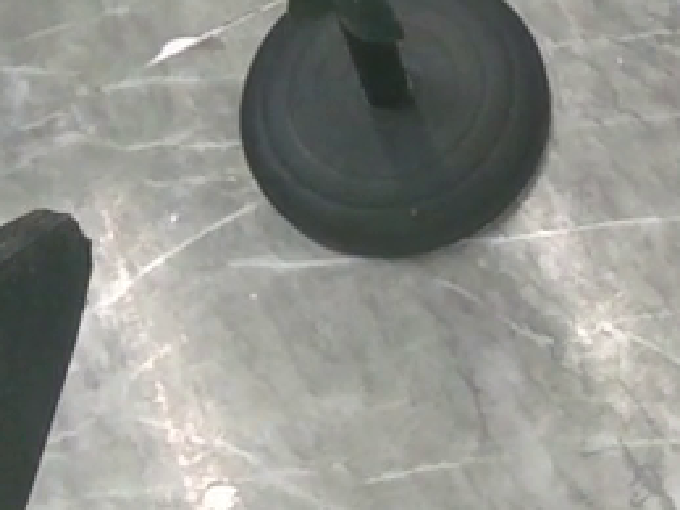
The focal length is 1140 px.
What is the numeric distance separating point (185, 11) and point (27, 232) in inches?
13.47

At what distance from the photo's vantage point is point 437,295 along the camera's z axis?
400 millimetres

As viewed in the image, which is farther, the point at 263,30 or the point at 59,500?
the point at 263,30

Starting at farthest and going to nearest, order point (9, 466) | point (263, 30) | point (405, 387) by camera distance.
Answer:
1. point (263, 30)
2. point (405, 387)
3. point (9, 466)

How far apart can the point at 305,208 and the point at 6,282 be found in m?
0.281

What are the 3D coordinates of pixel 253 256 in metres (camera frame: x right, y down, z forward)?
(-0.031, -0.001, 0.423)

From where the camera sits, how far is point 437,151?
1.312ft

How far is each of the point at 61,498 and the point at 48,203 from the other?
111mm

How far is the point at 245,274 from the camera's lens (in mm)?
421

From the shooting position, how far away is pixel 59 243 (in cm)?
15.0

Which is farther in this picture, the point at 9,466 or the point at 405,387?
the point at 405,387

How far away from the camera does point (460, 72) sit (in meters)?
0.408

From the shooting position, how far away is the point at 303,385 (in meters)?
0.401

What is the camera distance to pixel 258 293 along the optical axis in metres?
0.417

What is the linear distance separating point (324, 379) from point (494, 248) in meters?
0.074

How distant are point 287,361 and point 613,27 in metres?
0.171

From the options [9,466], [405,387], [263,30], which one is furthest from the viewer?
[263,30]

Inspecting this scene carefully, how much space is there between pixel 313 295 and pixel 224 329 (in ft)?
0.111

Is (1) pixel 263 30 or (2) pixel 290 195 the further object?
(1) pixel 263 30

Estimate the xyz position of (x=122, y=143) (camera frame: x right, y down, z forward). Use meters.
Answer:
(-0.084, -0.045, 0.454)

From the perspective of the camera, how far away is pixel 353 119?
16.21 inches

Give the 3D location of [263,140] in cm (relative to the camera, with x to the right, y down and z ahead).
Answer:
(-2.7, -4.3, 42.3)

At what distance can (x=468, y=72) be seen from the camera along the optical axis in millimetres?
407
